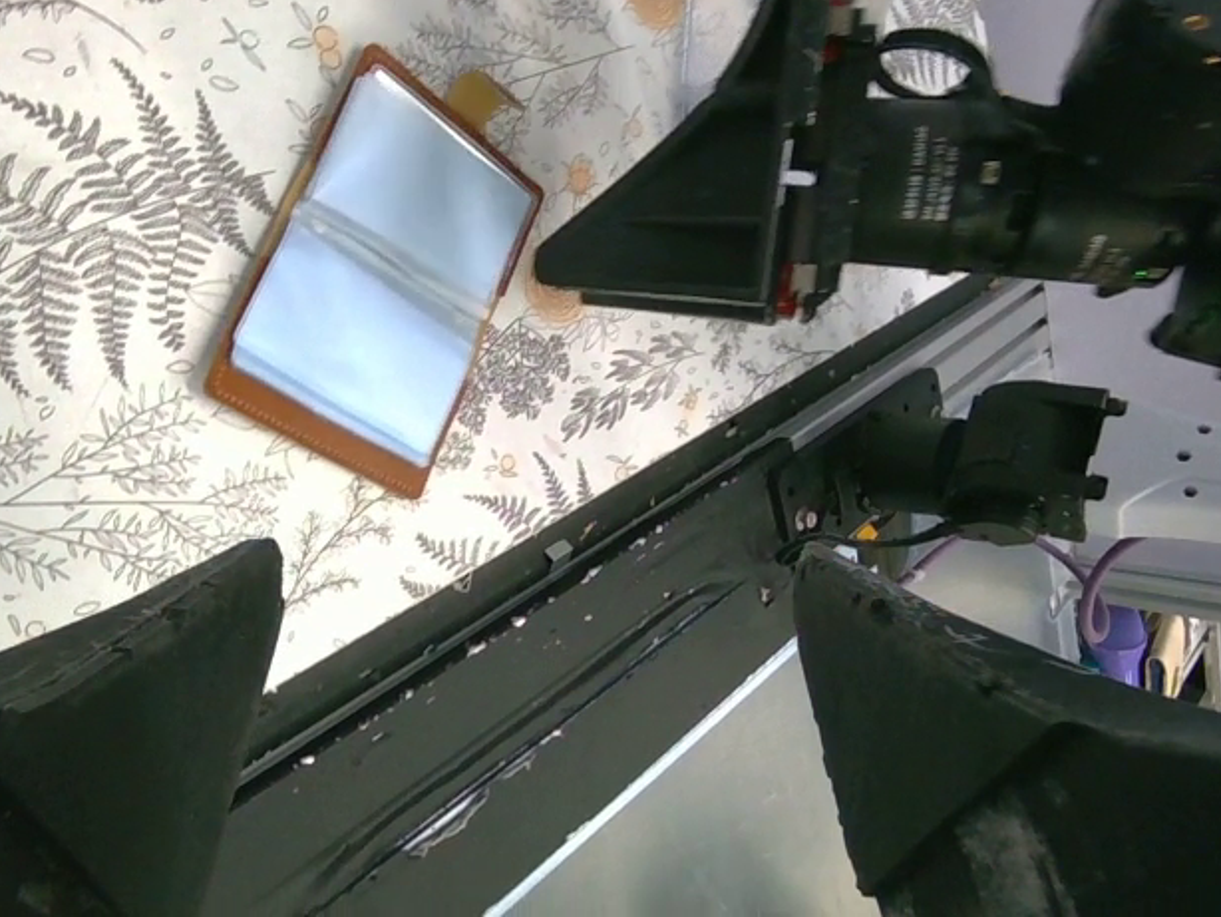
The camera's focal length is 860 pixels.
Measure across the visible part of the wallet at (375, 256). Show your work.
Physical size: about 10.1 cm
Endpoints: (279, 214), (492, 307)
Size in pixels = sqrt((492 - 279)^2 + (307 - 214)^2) = 232 px
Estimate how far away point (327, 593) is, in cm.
34.7
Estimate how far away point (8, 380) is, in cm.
27.5
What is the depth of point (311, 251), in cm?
32.9
